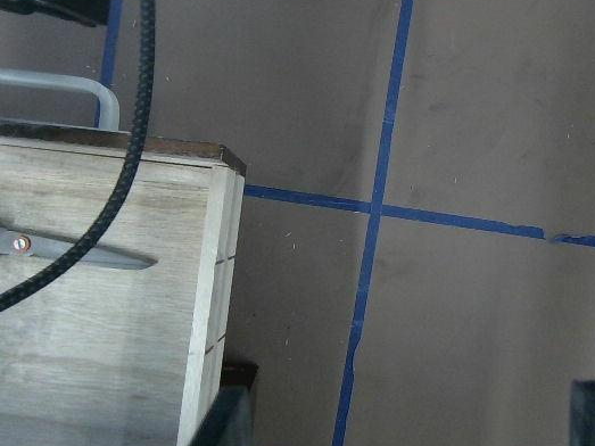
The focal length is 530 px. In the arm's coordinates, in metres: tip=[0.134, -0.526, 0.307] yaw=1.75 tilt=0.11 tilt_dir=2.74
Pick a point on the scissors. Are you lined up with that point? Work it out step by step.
Scissors: pixel (18, 244)
Spot straight below the gripper: (362, 265)
Gap right in the picture ≈ -0.224 m
Gap up in the picture ≈ 0.036 m
Picture right, in the arm's axes = (cos(yaw), sin(yaw)) = (cos(1.75), sin(1.75)) = (-0.178, 0.984)
Picture up, in the arm's axes = (-sin(yaw), cos(yaw)) = (-0.984, -0.178)
Move = gap right * picture right + gap up * picture up = -0.224 * (-0.178, 0.984) + 0.036 * (-0.984, -0.178) = (0.004, -0.227) m
Target = tip + move = (0.134, -0.526) + (0.004, -0.227) = (0.138, -0.753) m
Distance to move = sqrt(0.004^2 + (-0.227)^2) = 0.227 m
Lined up (within 0.02 m)? 0.227 >= 0.02, so no
